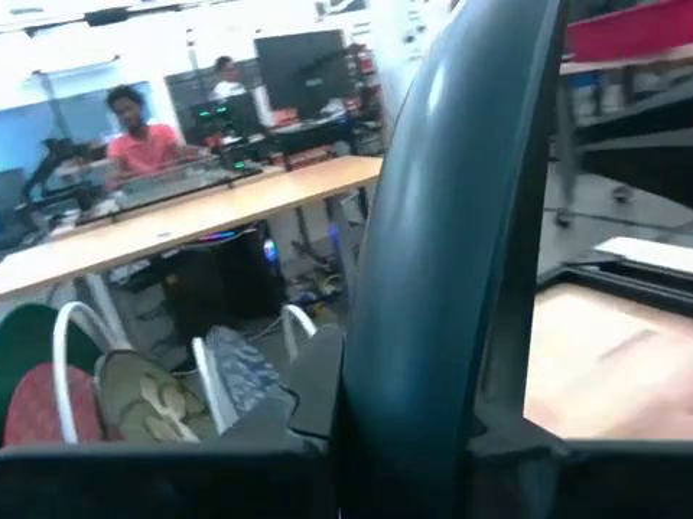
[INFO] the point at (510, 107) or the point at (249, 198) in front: the point at (510, 107)
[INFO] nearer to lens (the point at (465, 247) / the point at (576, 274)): the point at (465, 247)
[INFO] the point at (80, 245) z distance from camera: 1.874 metres
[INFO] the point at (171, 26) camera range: 3.040 metres
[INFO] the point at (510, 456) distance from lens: 0.051 metres
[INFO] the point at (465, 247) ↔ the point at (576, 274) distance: 0.681 metres
